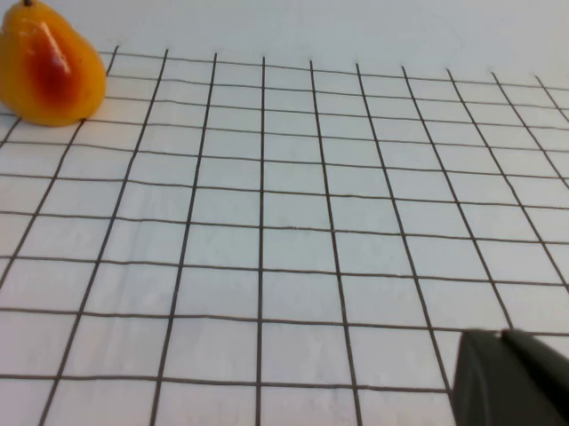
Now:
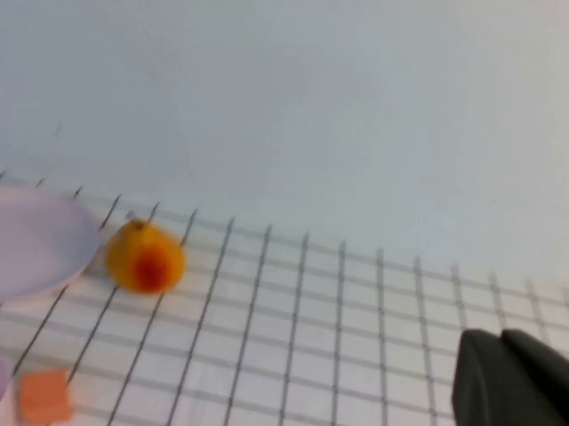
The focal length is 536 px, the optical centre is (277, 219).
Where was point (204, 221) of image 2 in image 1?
[131, 54]
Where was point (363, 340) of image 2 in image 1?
[353, 146]
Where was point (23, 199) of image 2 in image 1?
out of view
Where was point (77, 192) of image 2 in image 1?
out of view
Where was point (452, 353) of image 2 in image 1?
[467, 148]
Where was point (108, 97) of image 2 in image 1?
out of view
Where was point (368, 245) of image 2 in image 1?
[341, 60]
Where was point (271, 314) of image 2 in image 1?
[231, 132]
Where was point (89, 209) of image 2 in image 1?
out of view
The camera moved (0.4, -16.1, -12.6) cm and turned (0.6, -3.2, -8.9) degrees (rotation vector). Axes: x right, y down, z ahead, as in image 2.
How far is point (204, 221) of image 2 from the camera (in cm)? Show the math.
Same point in image 1: (131, 54)
Lens distortion: small
With the camera's turn undone = (131, 54) rotated by (-0.6, 3.2, 8.9) degrees = (189, 44)
Shift in y = 44 - 221 = -177 px
Pixels from centre = 44 - 219 = -175 px
Depth = (focal length * move down - pixels from centre * move ahead) / shift = (536 * (-16.1) - (-175) * (-12.6)) / (-177) = (-8629.6 - 2205) / (-177) = -10834.6 / (-177) = 61.2 cm
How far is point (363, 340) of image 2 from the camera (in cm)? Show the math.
Same point in image 1: (353, 146)
Lens distortion: small
With the camera's turn undone = (353, 146) rotated by (-0.6, 3.2, 8.9) degrees = (394, 166)
Shift in y = 166 - 340 = -174 px
Pixels from centre = 166 - 219 = -53 px
Depth = (focal length * move down - pixels from centre * move ahead) / shift = (536 * (-16.1) - (-53) * (-12.6)) / (-174) = (-8629.6 - 667.8) / (-174) = -9297.4 / (-174) = 53.4 cm
